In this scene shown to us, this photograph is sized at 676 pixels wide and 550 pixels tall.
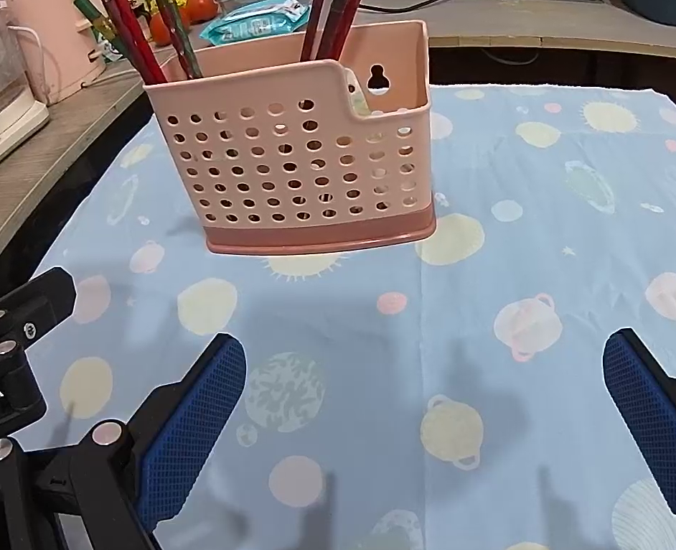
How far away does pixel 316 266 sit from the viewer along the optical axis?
0.319 m

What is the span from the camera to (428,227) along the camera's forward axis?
322 millimetres

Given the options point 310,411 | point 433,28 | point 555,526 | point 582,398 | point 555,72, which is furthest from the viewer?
point 555,72

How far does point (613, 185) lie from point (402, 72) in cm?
20.0

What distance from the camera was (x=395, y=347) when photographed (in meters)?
0.264

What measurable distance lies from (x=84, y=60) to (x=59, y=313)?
27.19 inches

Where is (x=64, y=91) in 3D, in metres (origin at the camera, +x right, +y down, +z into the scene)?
(-0.486, -0.281, 0.608)

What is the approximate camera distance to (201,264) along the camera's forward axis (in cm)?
34.2

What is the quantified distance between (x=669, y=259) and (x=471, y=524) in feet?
0.746

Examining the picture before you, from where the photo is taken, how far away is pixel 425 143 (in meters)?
0.269

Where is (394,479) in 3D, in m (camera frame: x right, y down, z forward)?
(0.025, 0.107, 0.213)

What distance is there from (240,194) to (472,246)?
0.548ft

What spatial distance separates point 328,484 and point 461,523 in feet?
0.233

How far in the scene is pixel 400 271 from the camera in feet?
0.989

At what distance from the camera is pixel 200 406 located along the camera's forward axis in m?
0.098

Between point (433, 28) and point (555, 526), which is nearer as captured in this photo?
point (555, 526)

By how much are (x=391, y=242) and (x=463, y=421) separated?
0.144 metres

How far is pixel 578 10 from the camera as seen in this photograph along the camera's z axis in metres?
0.549

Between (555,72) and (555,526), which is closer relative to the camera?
(555,526)

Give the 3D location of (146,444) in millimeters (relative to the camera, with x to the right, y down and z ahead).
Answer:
(-39, 34, 78)

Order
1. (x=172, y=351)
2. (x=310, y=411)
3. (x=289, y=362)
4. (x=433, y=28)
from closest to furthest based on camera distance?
(x=310, y=411) → (x=289, y=362) → (x=172, y=351) → (x=433, y=28)

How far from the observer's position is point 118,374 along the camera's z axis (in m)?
0.288

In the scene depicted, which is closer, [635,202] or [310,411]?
[310,411]
